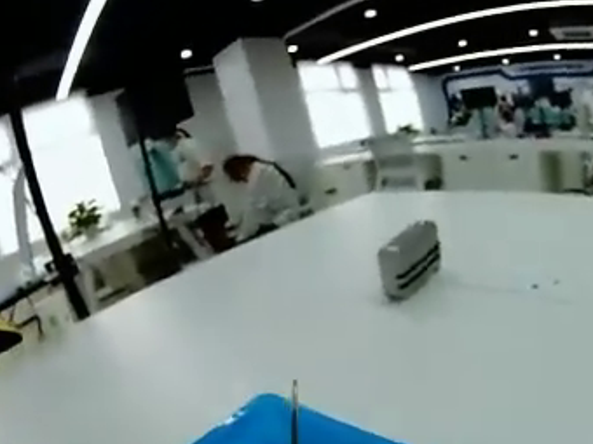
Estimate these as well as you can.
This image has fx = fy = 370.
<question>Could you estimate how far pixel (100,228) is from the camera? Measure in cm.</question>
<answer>298.9 cm</answer>
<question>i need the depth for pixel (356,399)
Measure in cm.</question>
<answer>26.8 cm</answer>
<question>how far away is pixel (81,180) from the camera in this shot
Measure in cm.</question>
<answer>371.2 cm</answer>
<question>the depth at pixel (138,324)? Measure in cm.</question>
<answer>54.2 cm</answer>
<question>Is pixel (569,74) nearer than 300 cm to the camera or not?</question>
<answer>No</answer>
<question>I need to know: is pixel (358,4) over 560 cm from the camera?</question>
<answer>No</answer>
